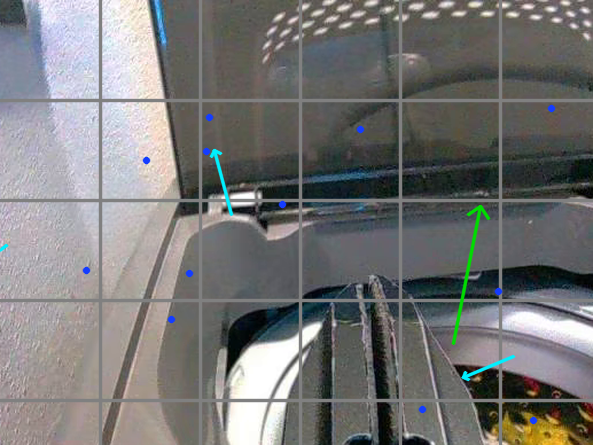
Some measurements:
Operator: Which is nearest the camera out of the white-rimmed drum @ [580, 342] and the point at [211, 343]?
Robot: Comparing the white-rimmed drum @ [580, 342] and the point at [211, 343], the smaller distance from the camera belongs to the point at [211, 343].
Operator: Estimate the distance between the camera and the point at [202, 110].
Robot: The z-distance from the camera to the point at [202, 110] is 36.6 centimetres.
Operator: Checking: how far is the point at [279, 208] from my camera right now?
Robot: In this image, the depth of the point at [279, 208] is roughly 38.9 centimetres.
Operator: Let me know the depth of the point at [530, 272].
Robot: Along the camera's viewing axis, the point at [530, 272] is 47.0 centimetres out.
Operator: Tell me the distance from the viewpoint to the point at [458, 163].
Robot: The point at [458, 163] appears at a camera distance of 41.4 centimetres.
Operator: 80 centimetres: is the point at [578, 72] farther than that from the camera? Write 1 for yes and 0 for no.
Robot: 0
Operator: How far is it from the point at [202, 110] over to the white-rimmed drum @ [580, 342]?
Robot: distance from the point at [202, 110] to the white-rimmed drum @ [580, 342] is roughly 41.9 centimetres
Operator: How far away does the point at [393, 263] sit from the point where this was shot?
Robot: From where the picture was taken, the point at [393, 263] is about 41.1 centimetres away.
